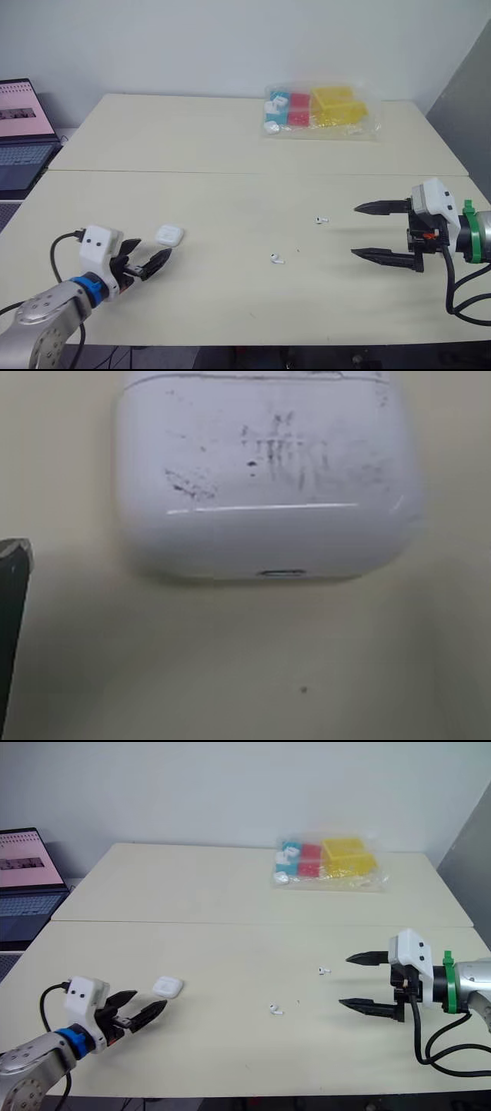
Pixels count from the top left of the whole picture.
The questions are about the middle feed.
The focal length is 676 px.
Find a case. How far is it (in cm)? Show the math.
Position in the image: (267, 459)
Edge pixels: (114, 459), (415, 459)
Apparent size = 415 - 114 = 301 px
Real size ≈ 4.6 cm
Distance = focal length · real size / apparent size = 676 · 4.6 / 301 = 10.3 cm
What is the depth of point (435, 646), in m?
0.109
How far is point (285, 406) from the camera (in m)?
0.104
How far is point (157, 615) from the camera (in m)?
0.108
